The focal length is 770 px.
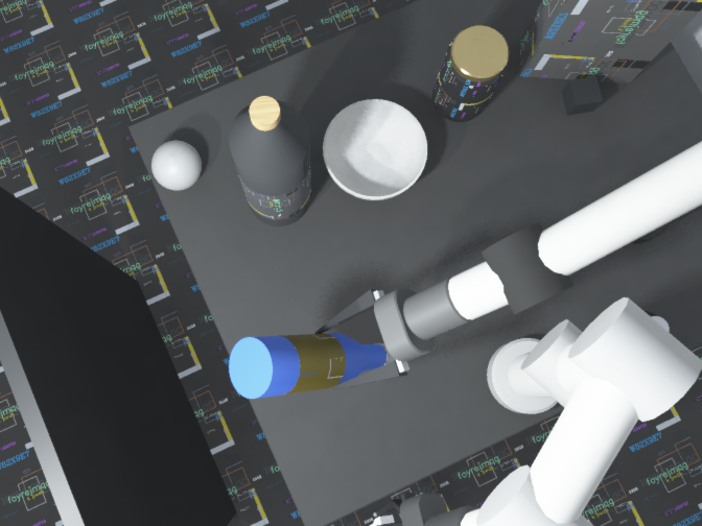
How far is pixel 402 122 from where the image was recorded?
1045mm

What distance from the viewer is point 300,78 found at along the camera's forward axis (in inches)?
42.67

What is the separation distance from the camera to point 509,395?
0.982m

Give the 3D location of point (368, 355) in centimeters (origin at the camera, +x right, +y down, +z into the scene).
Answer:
(1.9, 10.5, 87.5)

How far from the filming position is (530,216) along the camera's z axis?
106.2 cm

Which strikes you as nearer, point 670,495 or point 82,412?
point 82,412

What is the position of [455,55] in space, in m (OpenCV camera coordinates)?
(0.127, -0.252, 0.941)

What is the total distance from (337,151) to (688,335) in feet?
1.729

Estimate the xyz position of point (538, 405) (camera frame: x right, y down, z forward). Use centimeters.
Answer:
(23.6, 18.0, 98.1)

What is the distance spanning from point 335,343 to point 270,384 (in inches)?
4.41

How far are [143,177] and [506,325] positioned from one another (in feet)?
4.074

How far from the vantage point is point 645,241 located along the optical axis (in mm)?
1050

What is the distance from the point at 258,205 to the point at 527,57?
0.426m

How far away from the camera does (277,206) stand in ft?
3.070

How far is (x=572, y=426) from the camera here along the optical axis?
679 mm

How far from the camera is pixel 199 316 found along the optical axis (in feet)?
6.293

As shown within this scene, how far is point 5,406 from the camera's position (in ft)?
6.087

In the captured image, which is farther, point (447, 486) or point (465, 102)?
point (447, 486)

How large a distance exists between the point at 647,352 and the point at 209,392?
4.582 ft

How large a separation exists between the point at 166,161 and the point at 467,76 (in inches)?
15.56
